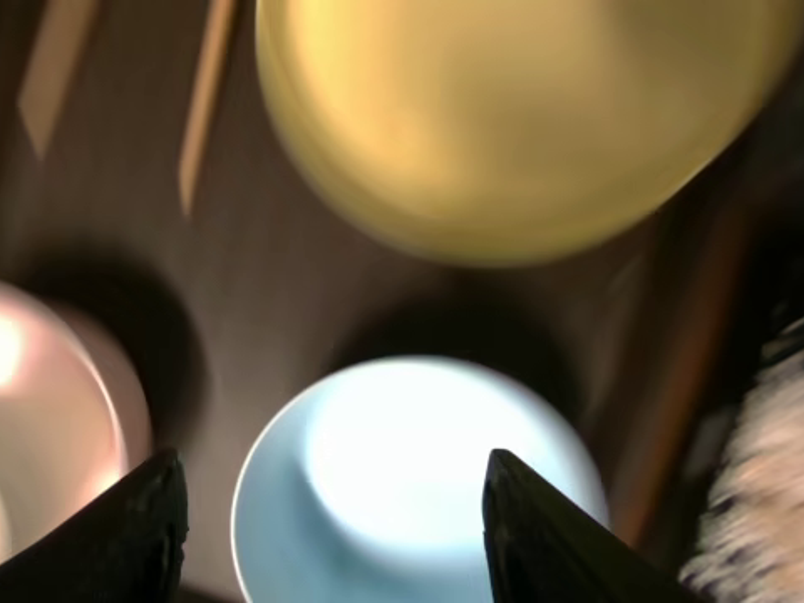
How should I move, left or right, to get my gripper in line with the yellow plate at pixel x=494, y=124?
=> Right for the yellow plate at pixel x=494, y=124.
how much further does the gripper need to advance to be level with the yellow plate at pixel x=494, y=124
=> The yellow plate at pixel x=494, y=124 is 6.2in ahead.
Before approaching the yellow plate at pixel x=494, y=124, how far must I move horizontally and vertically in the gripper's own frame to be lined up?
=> It's 2.6in to the right and 1.7in up.
